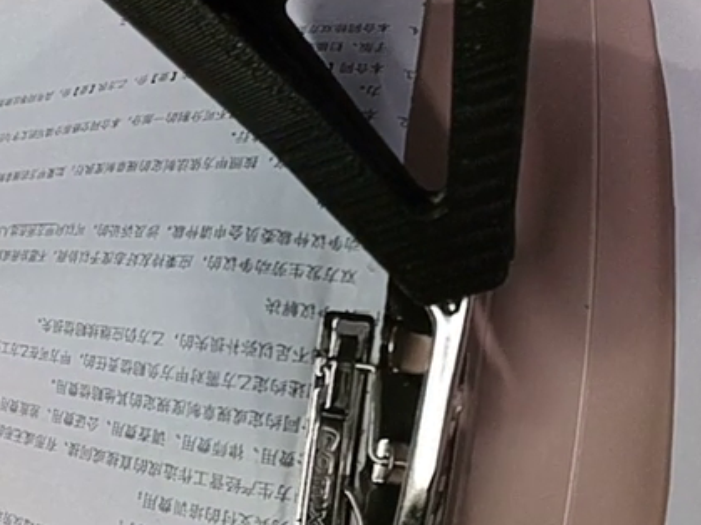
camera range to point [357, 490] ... 4.0 in
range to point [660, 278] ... 4.3 in
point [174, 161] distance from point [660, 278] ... 4.7 in
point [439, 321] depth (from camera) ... 4.2 in
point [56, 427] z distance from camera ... 4.8 in
